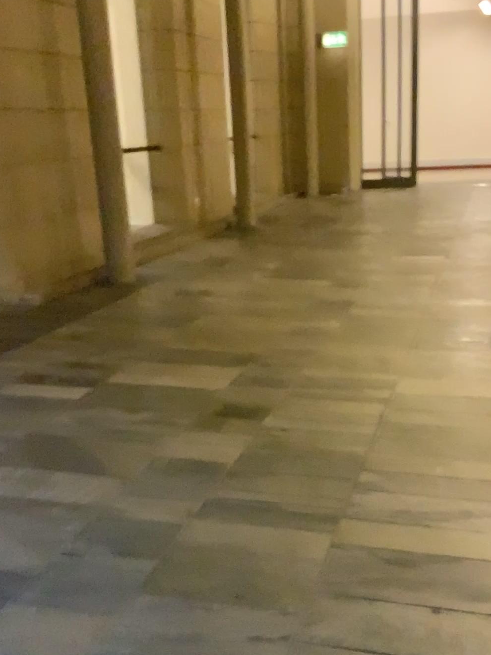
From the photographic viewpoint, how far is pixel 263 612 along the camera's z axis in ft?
6.38

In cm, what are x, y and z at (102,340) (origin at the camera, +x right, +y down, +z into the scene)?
(-77, 7, 436)

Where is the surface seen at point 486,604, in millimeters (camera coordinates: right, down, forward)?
(592, 681, 1928)

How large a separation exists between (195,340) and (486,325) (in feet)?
5.28

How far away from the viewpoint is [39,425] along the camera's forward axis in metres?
3.24

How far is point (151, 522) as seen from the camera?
244 centimetres

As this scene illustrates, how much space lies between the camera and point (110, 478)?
275 centimetres

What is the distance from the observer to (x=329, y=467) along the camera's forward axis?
9.03 feet

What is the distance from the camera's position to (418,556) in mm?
2164

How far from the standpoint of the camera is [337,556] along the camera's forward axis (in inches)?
86.1

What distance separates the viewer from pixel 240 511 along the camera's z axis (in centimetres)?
248

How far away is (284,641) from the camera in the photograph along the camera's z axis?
1.83 meters

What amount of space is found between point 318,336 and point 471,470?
5.49 feet

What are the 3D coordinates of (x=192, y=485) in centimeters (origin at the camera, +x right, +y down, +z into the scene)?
(-18, 53, 267)
